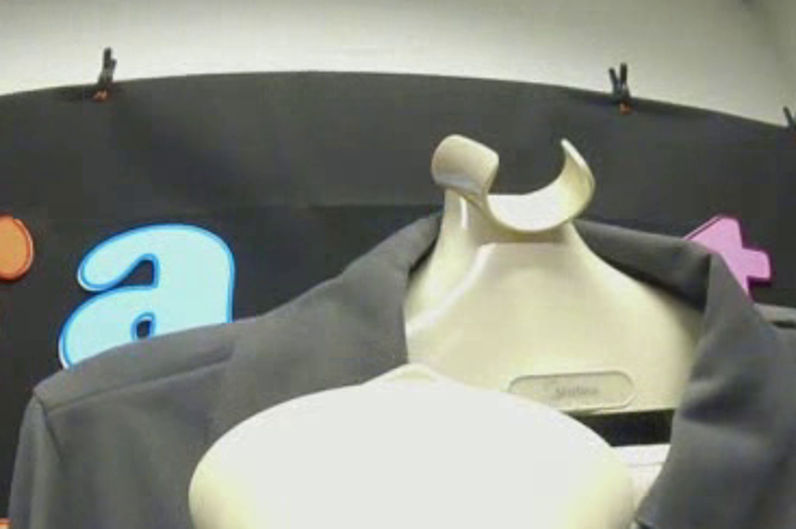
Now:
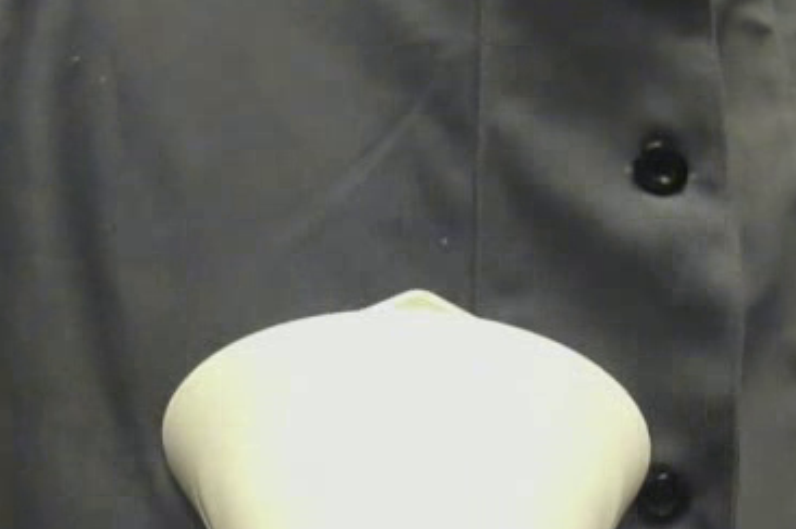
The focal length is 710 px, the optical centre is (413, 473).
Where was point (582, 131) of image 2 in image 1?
out of view
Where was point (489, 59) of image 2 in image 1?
out of view
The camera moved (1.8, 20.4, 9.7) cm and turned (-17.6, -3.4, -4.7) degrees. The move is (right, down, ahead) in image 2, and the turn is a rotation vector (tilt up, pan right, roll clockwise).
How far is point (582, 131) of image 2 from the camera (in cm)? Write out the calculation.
In image 1: out of view, so can't triangulate
Depth ≈ 15.8 cm
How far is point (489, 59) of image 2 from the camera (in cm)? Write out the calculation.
In image 1: out of view, so can't triangulate
Depth ≈ 15.5 cm
